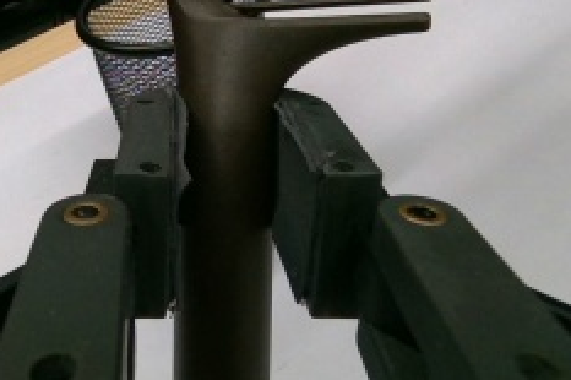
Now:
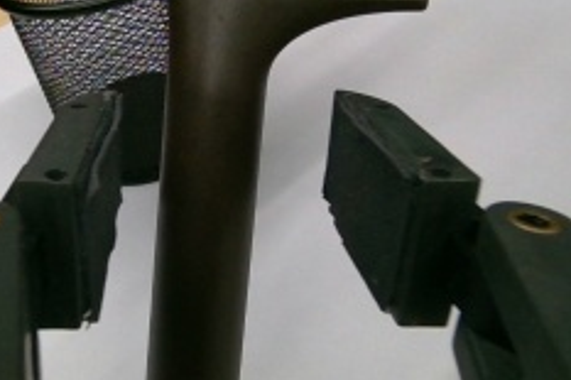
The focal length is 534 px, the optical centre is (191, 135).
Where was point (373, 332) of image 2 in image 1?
hidden
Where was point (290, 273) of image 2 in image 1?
hidden
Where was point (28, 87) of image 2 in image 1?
[91, 113]
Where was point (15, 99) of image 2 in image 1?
[80, 125]
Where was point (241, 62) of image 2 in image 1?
moved
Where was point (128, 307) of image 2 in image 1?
hidden
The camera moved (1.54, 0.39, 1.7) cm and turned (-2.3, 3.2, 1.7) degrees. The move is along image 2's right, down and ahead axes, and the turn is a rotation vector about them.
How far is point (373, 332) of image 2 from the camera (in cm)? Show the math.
Same point in image 1: hidden, so can't triangulate
Depth by eye ≈ 18.5 cm
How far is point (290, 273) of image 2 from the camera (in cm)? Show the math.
Same point in image 1: hidden, so can't triangulate
Depth by eye ≈ 20.7 cm
